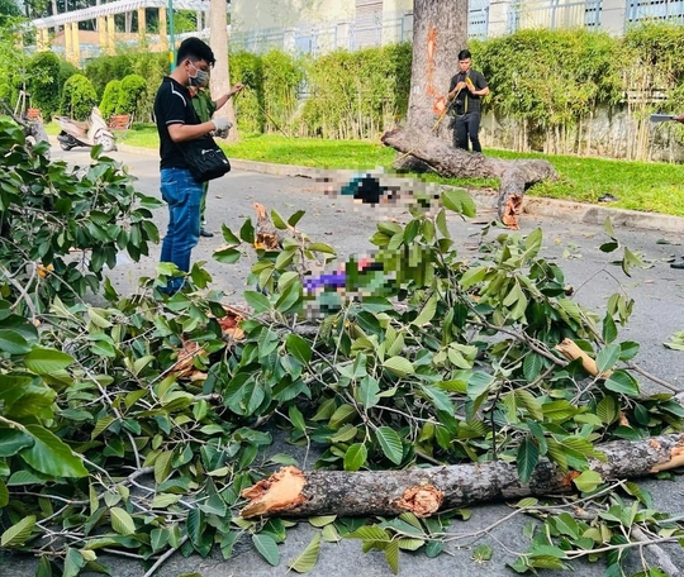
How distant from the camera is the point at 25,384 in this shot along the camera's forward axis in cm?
158

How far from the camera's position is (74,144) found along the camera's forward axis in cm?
1789

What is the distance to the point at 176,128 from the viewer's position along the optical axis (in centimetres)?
484

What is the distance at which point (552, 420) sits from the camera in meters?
2.63

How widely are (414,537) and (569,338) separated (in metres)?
1.31

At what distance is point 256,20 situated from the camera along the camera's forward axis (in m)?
27.9

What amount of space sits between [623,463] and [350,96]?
1566 cm

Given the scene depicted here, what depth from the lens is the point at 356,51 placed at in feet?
57.5

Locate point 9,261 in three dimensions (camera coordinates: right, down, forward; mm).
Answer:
(-1877, -154, 4238)

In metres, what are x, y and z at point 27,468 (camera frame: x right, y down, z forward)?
(-0.91, 0.52, 2.18)

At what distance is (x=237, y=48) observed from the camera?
2222 centimetres

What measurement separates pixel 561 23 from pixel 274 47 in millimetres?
8505

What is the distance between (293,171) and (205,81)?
23.2ft

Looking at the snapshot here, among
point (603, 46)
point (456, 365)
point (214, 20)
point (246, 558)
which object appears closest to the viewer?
point (246, 558)

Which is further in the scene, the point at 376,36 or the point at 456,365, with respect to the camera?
the point at 376,36

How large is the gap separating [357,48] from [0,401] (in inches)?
711

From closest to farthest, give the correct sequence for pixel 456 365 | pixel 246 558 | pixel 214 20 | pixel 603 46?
1. pixel 246 558
2. pixel 456 365
3. pixel 603 46
4. pixel 214 20

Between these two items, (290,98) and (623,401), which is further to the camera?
(290,98)

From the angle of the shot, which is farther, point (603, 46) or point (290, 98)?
point (290, 98)

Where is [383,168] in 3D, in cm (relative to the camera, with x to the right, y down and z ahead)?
(17, -51, 324)

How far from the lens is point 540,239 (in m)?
3.47

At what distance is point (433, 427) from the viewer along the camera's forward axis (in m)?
2.87

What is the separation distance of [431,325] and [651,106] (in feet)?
34.5
